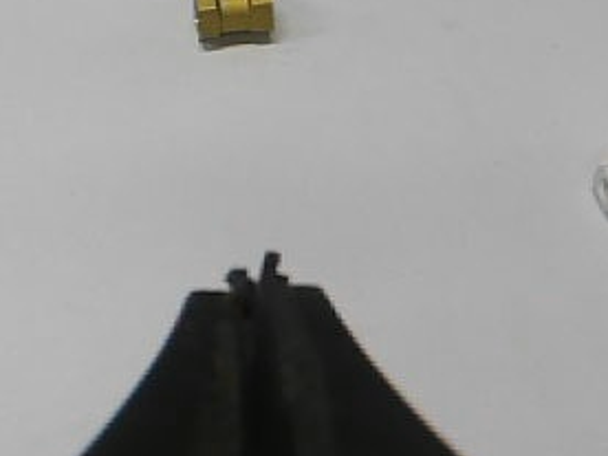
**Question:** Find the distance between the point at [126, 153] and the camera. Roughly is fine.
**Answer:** 44 centimeters.

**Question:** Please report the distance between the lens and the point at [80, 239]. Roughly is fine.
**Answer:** 42 centimeters.

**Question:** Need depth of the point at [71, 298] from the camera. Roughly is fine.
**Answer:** 40 centimeters.

